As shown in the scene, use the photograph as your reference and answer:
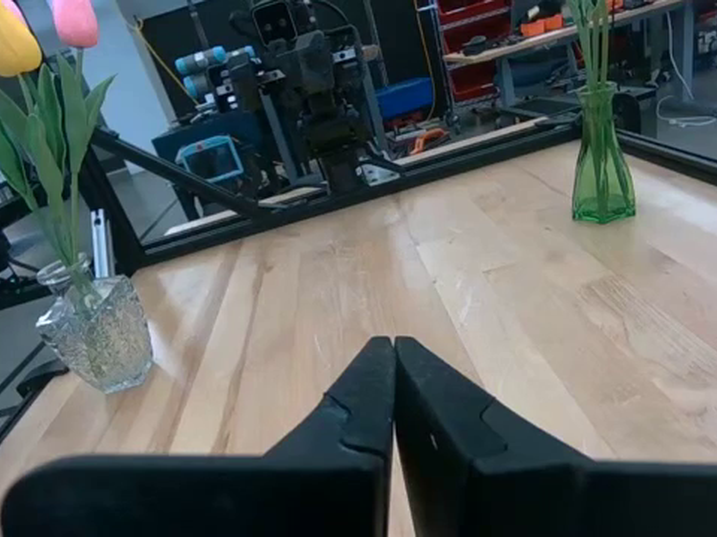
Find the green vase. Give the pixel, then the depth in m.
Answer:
[604,157], 0.461 m

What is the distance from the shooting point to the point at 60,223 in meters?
0.383

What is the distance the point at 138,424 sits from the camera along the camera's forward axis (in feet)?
1.296

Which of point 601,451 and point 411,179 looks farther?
point 411,179

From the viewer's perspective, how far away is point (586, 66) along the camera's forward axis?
431 mm

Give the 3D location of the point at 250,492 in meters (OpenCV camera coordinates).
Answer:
(-0.008, 0.016, 0.035)

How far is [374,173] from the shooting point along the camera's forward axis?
764 millimetres

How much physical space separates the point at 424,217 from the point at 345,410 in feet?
1.847

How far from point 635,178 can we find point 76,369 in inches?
24.04

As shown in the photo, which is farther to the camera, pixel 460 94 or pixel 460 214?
pixel 460 94

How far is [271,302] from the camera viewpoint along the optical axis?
1.730 feet

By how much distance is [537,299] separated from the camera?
39.9 cm

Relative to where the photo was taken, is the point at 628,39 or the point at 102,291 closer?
the point at 102,291

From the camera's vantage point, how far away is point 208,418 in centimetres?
37.8

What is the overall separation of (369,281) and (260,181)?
259.4 centimetres

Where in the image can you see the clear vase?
(96, 331)

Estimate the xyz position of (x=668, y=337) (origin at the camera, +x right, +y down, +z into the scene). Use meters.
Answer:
(0.206, 0.046, 0.322)

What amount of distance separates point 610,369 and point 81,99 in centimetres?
45.5

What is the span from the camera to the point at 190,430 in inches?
14.62
